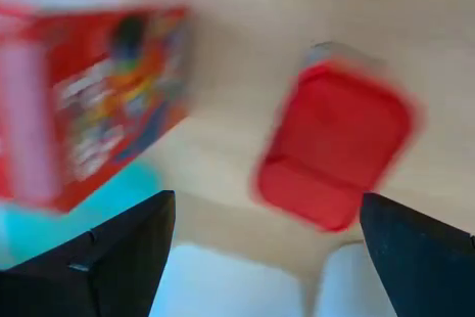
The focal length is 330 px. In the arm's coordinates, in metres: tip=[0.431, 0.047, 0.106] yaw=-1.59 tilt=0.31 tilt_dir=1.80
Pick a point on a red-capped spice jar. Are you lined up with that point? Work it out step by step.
Red-capped spice jar: pixel (335, 147)
Going straight down, the gripper lands at: (282, 167)
Offset right in the image ~ 0.020 m
Offset up in the image ~ 0.011 m
Image right, in the arm's axes = (cos(yaw), sin(yaw)) = (cos(-1.59), sin(-1.59)) = (-0.019, -1.000)
Image up, in the arm's axes = (-sin(yaw), cos(yaw)) = (1.000, -0.019)
Move = offset right * image right + offset up * image up = 0.020 * (-0.019, -1.000) + 0.011 * (1.000, -0.019) = (0.011, -0.020) m
New position = tip + move = (0.431, 0.047) + (0.011, -0.020) = (0.442, 0.027) m
Distance to move = sqrt(0.011**2 + (-0.020)**2) = 0.023 m
Lined up (within 0.02 m)? 0.023 >= 0.02, so no
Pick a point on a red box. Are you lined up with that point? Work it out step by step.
Red box: pixel (59, 94)
Going straight down, the gripper lands at: (282, 167)
Offset right in the image ~ -0.071 m
Offset up in the image ~ 0.034 m
Image right, in the arm's axes = (cos(yaw), sin(yaw)) = (cos(-1.59), sin(-1.59)) = (-0.019, -1.000)
Image up, in the arm's axes = (-sin(yaw), cos(yaw)) = (1.000, -0.019)
Move = offset right * image right + offset up * image up = -0.071 * (-0.019, -1.000) + 0.034 * (1.000, -0.019) = (0.035, 0.070) m
New position = tip + move = (0.431, 0.047) + (0.035, 0.070) = (0.466, 0.117) m
Distance to move = sqrt(0.035**2 + 0.070**2) = 0.078 m
Lined up (within 0.02 m)? 0.078 >= 0.02, so no
